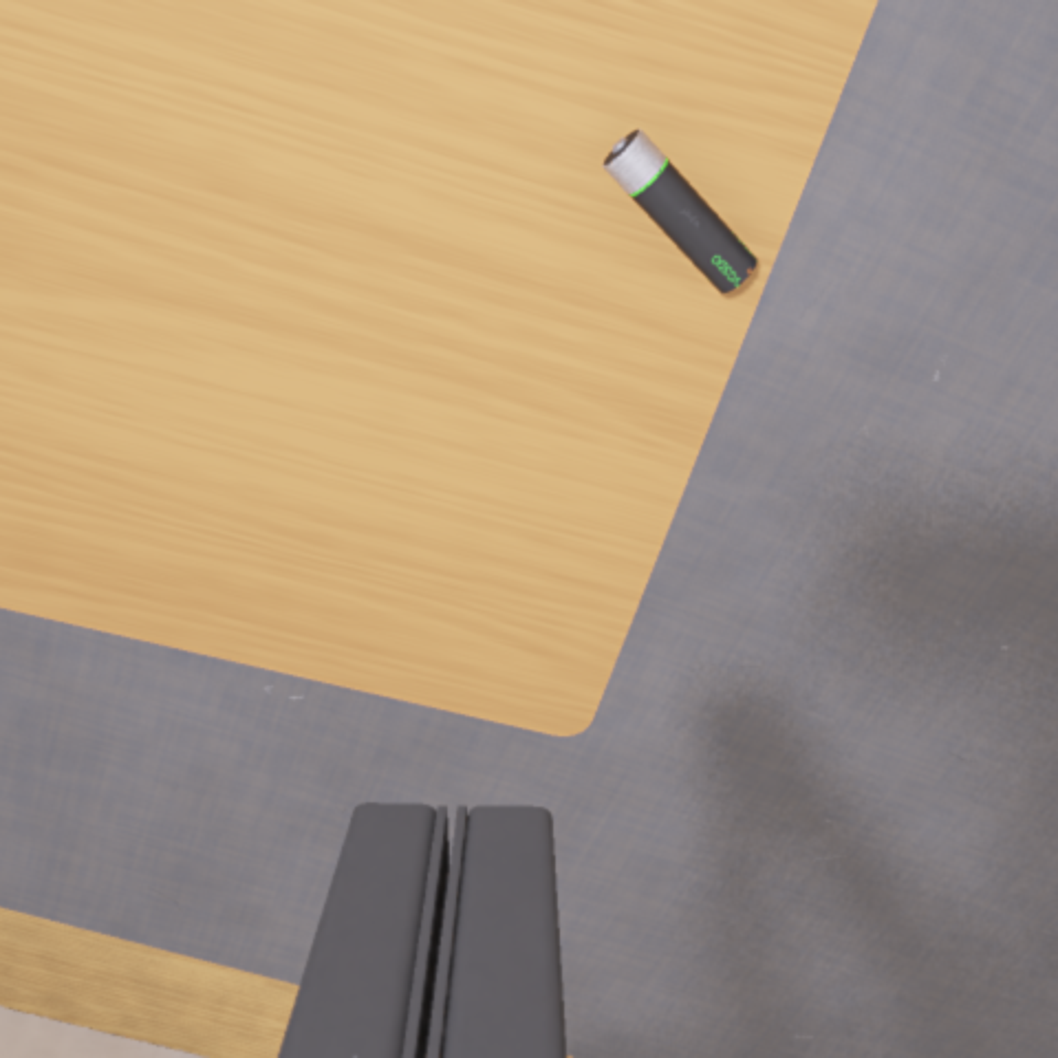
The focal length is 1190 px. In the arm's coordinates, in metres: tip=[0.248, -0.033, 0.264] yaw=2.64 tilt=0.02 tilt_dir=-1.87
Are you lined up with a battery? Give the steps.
Battery: pixel (679, 210)
Going straight down, the gripper lands at: (542, 167)
Gap right in the picture ~ 0.038 m
Gap up in the picture ~ -0.007 m
Picture right, in the arm's axes = (cos(yaw), sin(yaw)) = (cos(2.64), sin(2.64)) = (-0.877, 0.481)
Picture up, in the arm's axes = (-sin(yaw), cos(yaw)) = (-0.481, -0.877)
Move = gap right * picture right + gap up * picture up = 0.038 * (-0.877, 0.481) + (-0.007) * (-0.481, -0.877) = (-0.030, 0.024) m
New position = tip + move = (0.248, -0.033) + (-0.030, 0.024) = (0.218, -0.009) m
Distance to move = sqrt((-0.030)**2 + 0.024**2) = 0.038 m
Lined up (within 0.02 m)? 0.038 >= 0.02, so no
